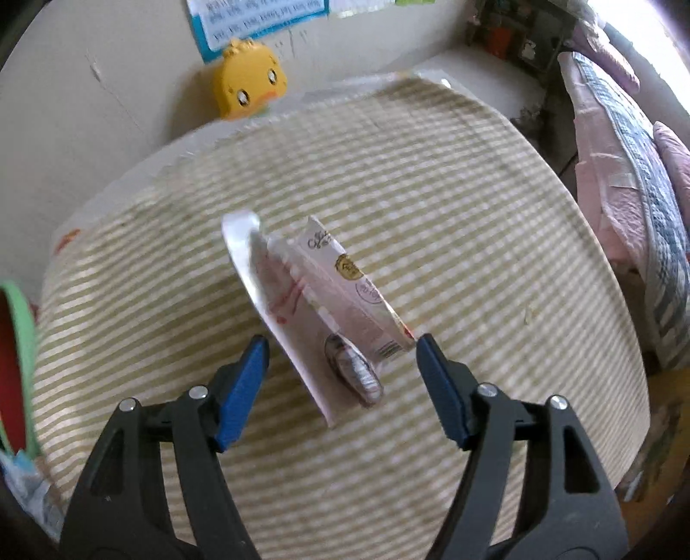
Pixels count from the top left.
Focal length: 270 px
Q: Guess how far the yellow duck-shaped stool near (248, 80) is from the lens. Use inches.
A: 15.8 inches
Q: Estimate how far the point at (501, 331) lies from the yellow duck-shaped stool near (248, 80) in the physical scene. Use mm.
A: 568 millimeters
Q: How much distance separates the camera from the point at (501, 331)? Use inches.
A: 5.6 inches
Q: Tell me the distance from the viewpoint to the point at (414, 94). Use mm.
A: 210 millimeters
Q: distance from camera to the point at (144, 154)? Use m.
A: 0.382 meters
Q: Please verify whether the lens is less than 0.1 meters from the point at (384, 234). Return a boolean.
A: false
